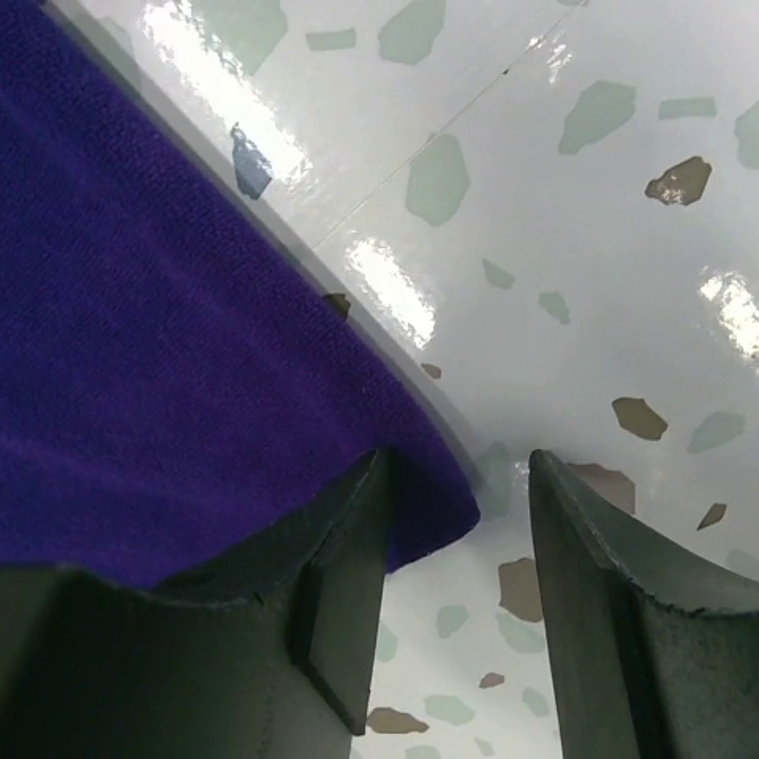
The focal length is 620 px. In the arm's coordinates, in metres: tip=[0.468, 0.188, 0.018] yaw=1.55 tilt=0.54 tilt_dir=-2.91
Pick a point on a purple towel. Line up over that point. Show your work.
Purple towel: pixel (155, 388)
Going straight down, the gripper lands at: (462, 455)
Offset right in the image ≈ -0.079 m
Offset up in the image ≈ 0.014 m
Image right, in the arm's axes = (cos(yaw), sin(yaw)) = (cos(1.55), sin(1.55)) = (0.021, 1.000)
Image up, in the arm's axes = (-sin(yaw), cos(yaw)) = (-1.000, 0.021)
Move = offset right × image right + offset up × image up = -0.079 × (0.021, 1.000) + 0.014 × (-1.000, 0.021) = (-0.016, -0.079) m
New position = tip + move = (0.468, 0.188) + (-0.016, -0.079) = (0.452, 0.109) m
Distance to move = √((-0.016)² + (-0.079)²) = 0.081 m
Already lined up (within 0.02 m)? 0.081 ≥ 0.02, so no
